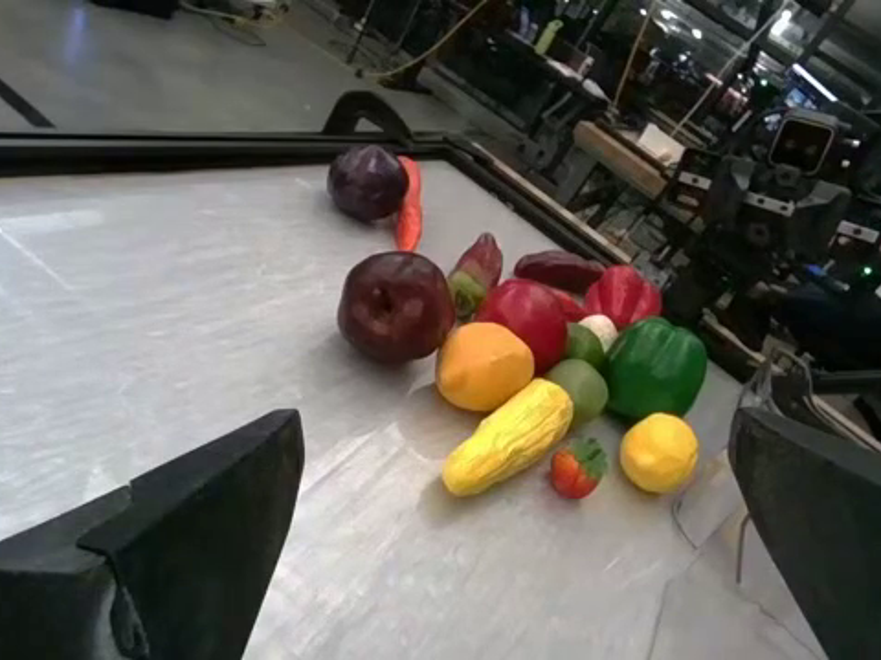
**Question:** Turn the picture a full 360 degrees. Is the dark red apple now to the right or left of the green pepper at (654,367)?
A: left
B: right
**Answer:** A

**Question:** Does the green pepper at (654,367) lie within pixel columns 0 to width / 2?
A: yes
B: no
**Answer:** B

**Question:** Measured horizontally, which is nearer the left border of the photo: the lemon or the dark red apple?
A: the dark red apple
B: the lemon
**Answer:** A

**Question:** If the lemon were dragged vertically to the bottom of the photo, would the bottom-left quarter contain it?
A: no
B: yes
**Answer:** A

